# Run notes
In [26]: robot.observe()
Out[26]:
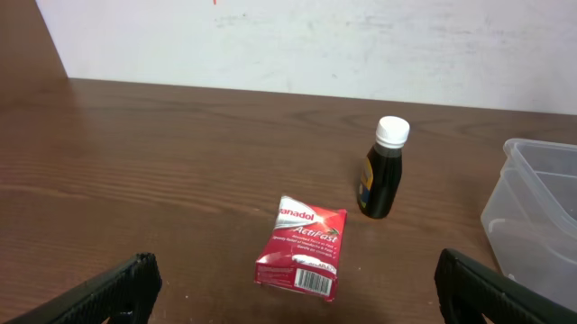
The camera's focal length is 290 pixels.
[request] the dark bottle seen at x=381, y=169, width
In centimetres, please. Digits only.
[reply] 3.7
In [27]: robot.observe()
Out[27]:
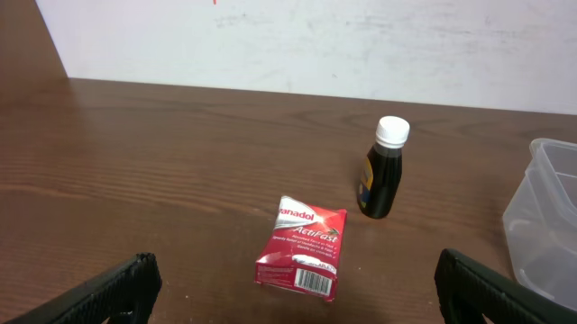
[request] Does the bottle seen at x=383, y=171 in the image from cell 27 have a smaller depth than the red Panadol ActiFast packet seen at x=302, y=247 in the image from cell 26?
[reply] Nope
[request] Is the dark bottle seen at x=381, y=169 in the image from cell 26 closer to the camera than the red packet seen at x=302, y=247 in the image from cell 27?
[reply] Nope
